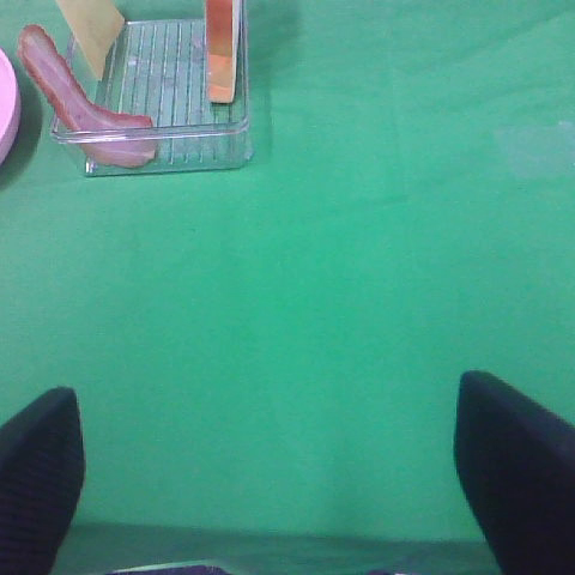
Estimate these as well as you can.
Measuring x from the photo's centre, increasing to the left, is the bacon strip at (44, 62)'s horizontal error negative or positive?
positive
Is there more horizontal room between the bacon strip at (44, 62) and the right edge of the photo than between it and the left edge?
yes
